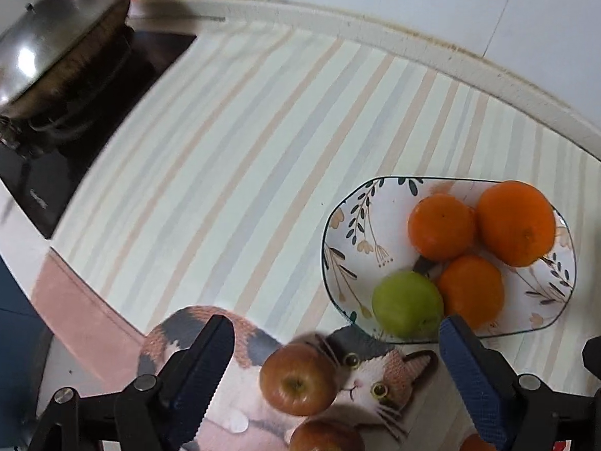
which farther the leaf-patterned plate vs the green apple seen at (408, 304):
The leaf-patterned plate
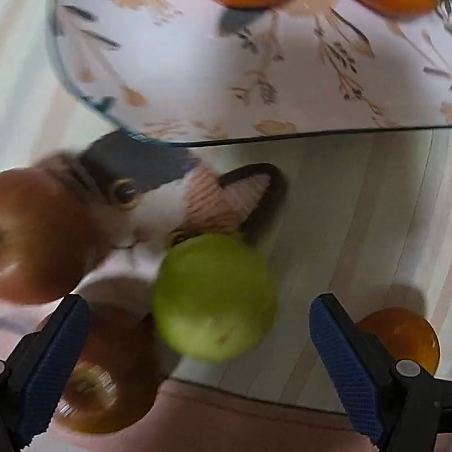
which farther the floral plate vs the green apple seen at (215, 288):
The floral plate
